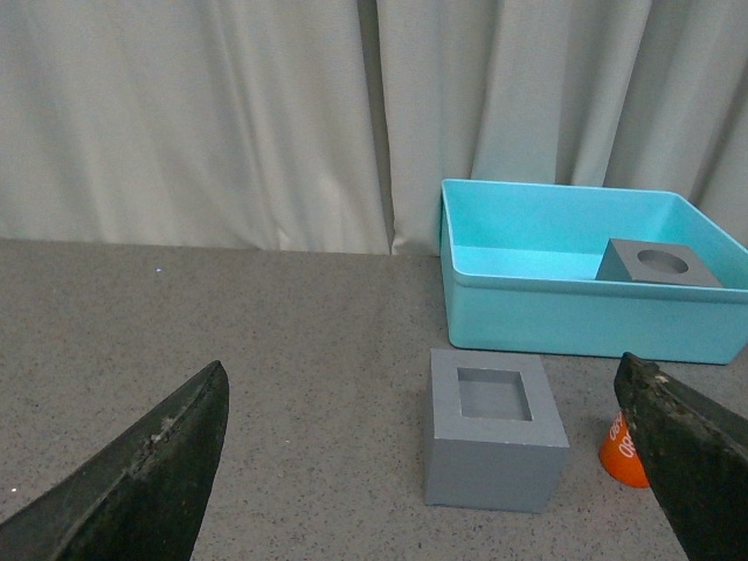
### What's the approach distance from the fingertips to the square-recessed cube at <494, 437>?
14.3 centimetres

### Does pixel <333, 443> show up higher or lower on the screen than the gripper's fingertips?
lower

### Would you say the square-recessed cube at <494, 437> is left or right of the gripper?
right

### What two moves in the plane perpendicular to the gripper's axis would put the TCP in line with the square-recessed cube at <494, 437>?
right 7.2 centimetres, down 17.8 centimetres

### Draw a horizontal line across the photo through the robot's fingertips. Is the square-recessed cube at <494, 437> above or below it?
below

